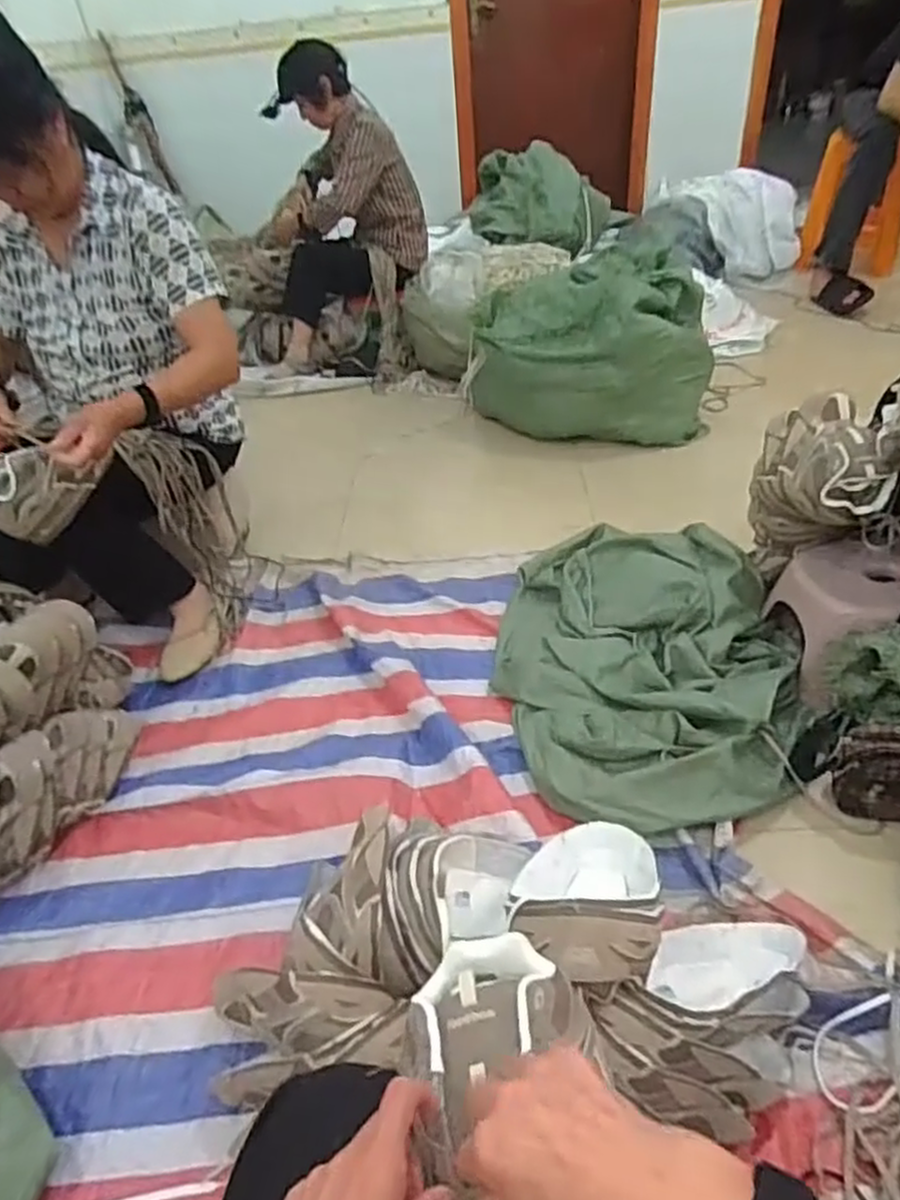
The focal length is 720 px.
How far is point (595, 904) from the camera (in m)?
0.799
